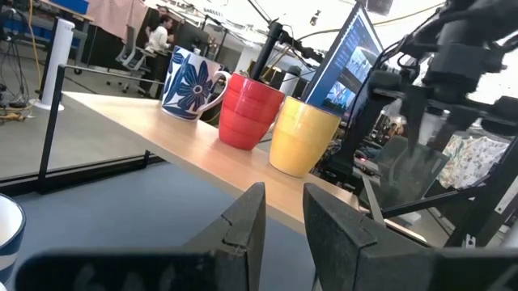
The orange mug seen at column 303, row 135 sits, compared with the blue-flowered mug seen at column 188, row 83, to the right in the photo.
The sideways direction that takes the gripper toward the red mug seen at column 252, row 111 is left.
